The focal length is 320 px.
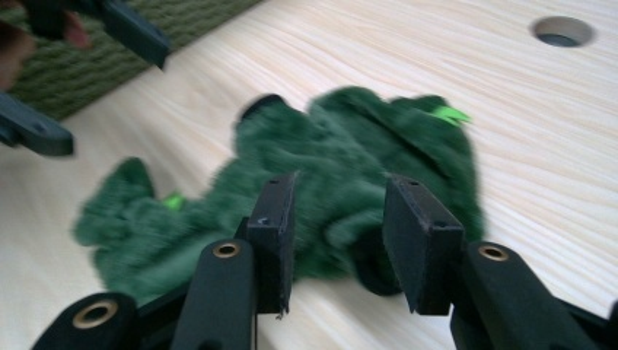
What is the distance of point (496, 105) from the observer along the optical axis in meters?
0.25

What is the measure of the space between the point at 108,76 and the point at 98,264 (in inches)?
8.39

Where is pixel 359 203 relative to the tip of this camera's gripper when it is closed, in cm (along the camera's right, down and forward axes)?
(1.6, 0.7, 4.0)

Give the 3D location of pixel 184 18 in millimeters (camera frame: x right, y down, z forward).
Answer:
(-132, -166, 334)

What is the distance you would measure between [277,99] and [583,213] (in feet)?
0.68

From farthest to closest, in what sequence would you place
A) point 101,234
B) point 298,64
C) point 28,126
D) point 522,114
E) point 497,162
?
point 298,64 → point 522,114 → point 497,162 → point 101,234 → point 28,126

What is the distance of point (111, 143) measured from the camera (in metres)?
0.28

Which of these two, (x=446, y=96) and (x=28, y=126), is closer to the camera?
(x=28, y=126)

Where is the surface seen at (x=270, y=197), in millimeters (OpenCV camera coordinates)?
(-10, 6, 86)

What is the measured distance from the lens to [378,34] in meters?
0.32

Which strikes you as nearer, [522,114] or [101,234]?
[101,234]

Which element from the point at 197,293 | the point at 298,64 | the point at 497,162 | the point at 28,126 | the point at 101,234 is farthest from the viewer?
the point at 298,64

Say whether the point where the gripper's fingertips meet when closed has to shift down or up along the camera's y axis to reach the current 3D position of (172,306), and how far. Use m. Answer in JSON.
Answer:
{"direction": "down", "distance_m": 0.020}

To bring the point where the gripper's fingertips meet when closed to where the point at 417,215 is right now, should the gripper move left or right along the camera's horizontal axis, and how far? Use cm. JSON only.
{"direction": "right", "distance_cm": 1.8}

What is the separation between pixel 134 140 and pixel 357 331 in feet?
0.79

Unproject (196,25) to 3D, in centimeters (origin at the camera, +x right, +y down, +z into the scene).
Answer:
(-12.4, -16.5, 34.7)

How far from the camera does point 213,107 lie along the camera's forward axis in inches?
11.43

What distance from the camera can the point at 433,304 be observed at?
0.08 m

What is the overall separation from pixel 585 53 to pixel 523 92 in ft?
0.24

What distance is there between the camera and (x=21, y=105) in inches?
5.48

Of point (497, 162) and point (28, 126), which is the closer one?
point (28, 126)

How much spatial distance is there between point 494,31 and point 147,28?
11.77 inches

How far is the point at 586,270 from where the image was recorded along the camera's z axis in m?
0.17

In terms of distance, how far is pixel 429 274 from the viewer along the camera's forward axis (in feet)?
0.24

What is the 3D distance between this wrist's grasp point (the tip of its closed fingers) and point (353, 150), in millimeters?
95

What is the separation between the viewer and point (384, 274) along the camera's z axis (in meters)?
0.16

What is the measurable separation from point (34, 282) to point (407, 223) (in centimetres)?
25.8
